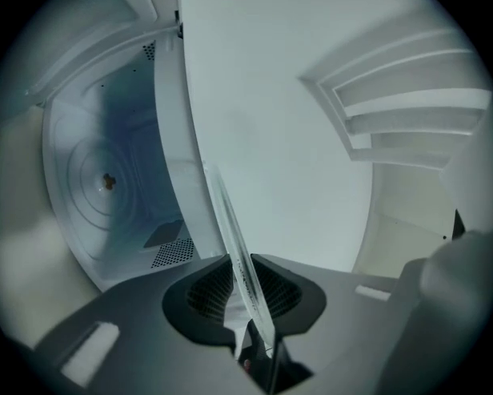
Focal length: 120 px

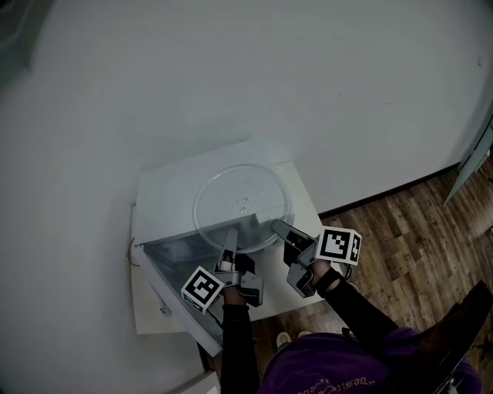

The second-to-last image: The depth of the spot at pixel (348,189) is 0.713 m.
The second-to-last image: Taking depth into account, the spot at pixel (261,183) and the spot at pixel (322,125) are 0.520 m apart.
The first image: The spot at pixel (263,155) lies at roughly 0.432 m from the camera.
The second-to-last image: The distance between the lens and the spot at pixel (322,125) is 0.551 m.
